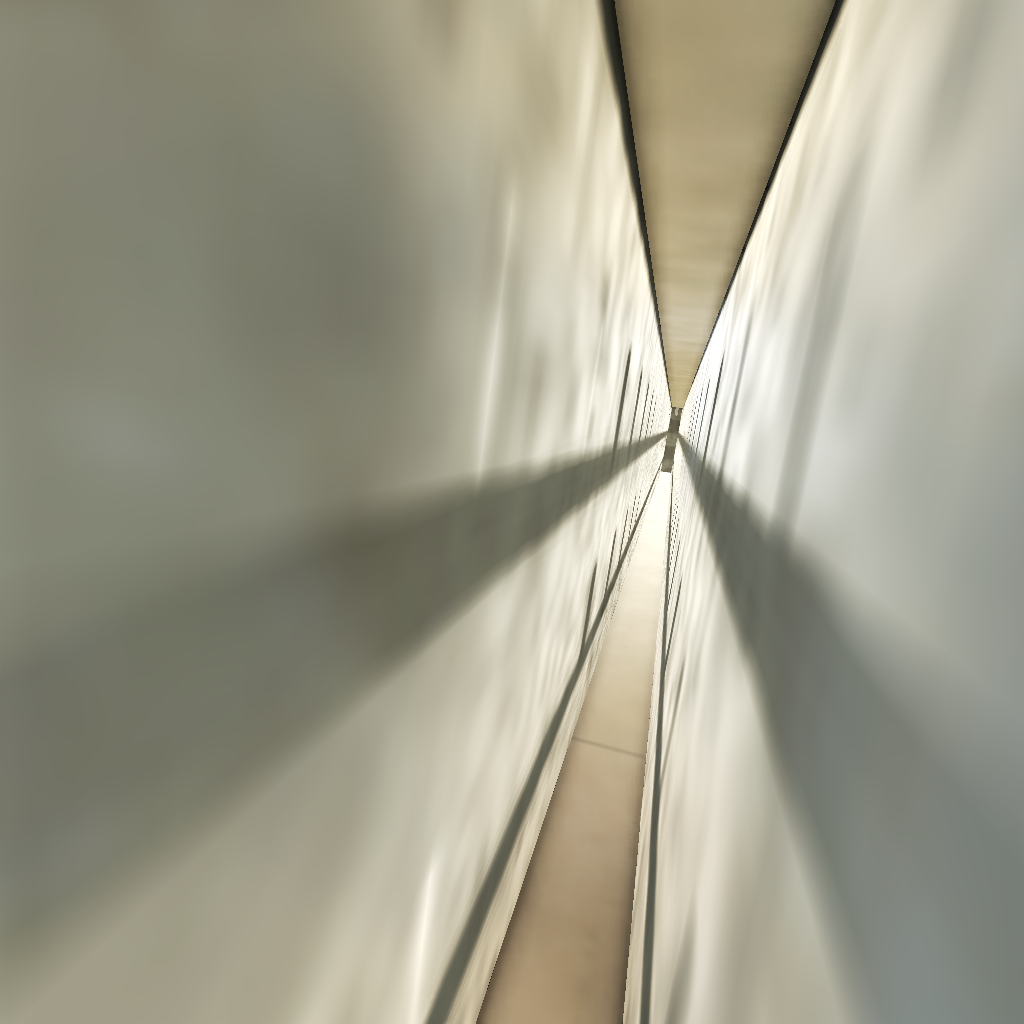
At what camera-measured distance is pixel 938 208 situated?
20.4 cm

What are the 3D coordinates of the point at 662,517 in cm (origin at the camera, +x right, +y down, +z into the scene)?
(145.0, 5.3, 573.2)

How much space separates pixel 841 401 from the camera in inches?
11.15

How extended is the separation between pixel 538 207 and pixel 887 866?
1.448 feet

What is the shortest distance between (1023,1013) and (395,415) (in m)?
0.262

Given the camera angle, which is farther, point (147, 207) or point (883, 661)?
point (883, 661)

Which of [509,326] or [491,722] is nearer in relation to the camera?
[509,326]

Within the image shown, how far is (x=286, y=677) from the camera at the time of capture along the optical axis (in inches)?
8.99

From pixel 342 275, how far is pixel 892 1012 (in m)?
0.269

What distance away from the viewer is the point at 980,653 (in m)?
0.132

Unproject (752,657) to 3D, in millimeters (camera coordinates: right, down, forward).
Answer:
(157, 95, 388)

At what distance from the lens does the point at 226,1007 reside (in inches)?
8.95

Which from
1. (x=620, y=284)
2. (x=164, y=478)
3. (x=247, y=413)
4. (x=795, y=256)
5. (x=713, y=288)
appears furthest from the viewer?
(x=713, y=288)

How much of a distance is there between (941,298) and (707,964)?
15.02 inches

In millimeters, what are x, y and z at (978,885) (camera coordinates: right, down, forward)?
(93, 75, 119)

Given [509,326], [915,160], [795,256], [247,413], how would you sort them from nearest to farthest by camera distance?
[247,413] < [915,160] < [509,326] < [795,256]

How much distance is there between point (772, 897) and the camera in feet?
0.831

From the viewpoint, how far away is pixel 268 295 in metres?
0.183

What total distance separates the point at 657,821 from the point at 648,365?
5.140 ft

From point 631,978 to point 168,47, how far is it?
1080 mm

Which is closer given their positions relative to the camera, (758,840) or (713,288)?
(758,840)

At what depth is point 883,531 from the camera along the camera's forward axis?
0.202 m

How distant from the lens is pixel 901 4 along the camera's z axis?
0.993 ft
